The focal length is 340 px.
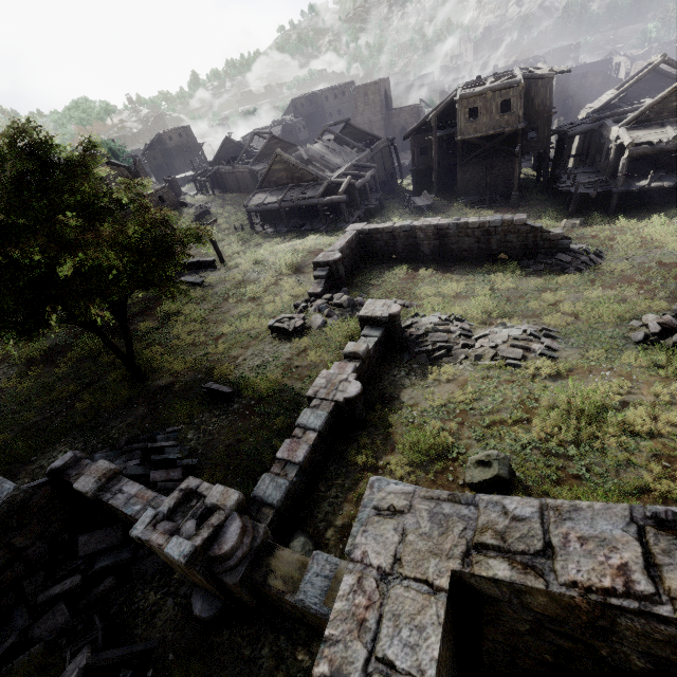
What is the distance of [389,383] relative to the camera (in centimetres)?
1273

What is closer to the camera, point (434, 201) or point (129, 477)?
point (129, 477)

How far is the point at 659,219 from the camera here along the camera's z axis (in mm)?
21078

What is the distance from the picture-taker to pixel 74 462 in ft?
28.2

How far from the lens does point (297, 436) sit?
949cm

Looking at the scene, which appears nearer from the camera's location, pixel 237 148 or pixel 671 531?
pixel 671 531

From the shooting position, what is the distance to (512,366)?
38.5ft

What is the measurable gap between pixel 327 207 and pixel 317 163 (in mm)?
4102

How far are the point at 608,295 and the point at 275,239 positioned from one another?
82.4 ft

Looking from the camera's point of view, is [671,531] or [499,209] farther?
[499,209]

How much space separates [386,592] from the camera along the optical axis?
232 centimetres

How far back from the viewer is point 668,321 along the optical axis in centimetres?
1073

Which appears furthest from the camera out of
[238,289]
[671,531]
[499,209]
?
[499,209]

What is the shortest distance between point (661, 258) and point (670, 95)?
13.4 m

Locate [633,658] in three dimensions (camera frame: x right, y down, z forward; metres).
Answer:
(1.81, 1.97, 2.08)

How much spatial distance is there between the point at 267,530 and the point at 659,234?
994 inches

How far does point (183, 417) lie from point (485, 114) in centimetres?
3112

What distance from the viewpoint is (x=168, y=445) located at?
1114 cm

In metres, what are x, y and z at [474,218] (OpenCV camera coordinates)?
(8.01, -7.08, 19.95)

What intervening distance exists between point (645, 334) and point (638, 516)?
487 inches

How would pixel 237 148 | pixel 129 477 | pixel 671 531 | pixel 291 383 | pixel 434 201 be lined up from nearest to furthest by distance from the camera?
pixel 671 531 → pixel 129 477 → pixel 291 383 → pixel 434 201 → pixel 237 148

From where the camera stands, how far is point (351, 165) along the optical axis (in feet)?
109

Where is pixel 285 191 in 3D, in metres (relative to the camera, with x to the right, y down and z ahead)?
(-5.08, -13.94, 32.22)
